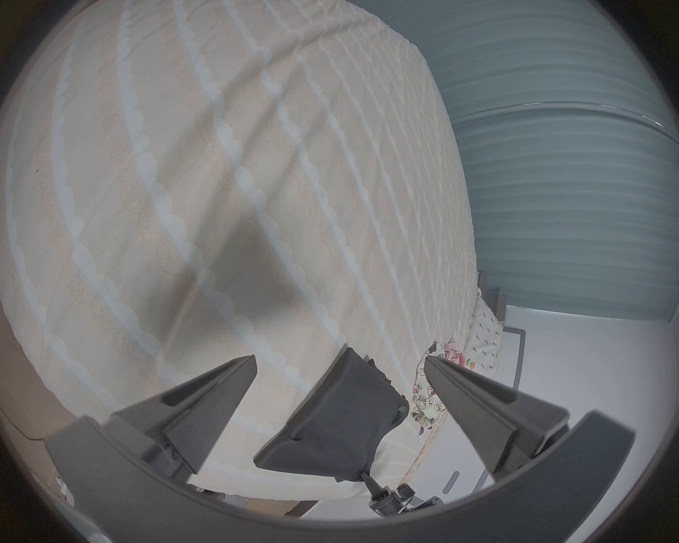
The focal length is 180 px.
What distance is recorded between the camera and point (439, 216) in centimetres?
49.3

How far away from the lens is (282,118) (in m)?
0.16

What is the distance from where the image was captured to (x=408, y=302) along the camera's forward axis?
1.228 feet

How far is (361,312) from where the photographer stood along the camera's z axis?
0.890ft

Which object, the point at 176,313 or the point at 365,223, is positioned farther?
the point at 365,223

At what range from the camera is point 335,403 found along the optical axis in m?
0.22

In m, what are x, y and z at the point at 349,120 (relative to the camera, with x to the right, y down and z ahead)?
(0.017, -0.228, 0.229)

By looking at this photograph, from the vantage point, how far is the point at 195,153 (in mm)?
113

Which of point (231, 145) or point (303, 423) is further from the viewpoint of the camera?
point (303, 423)

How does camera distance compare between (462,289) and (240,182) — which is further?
(462,289)

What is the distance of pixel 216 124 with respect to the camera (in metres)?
0.12

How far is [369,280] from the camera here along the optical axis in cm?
27.9

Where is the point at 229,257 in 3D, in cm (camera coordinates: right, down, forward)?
(-9.5, -1.3, 14.5)

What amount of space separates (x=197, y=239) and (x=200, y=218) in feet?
0.06

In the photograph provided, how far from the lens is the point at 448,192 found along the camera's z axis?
56.7cm

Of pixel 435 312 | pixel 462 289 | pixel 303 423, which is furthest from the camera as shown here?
pixel 462 289

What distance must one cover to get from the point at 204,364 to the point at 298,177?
0.21 m

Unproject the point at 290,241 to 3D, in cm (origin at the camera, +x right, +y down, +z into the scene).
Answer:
(-5.0, -3.1, 18.6)

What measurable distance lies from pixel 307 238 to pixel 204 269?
0.356 ft

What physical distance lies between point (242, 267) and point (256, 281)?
1.9 centimetres

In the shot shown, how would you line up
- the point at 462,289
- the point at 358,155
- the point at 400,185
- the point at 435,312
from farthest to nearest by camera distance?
the point at 462,289
the point at 435,312
the point at 400,185
the point at 358,155

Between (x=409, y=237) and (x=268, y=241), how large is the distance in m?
0.29

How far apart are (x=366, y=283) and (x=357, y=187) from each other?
0.465 ft
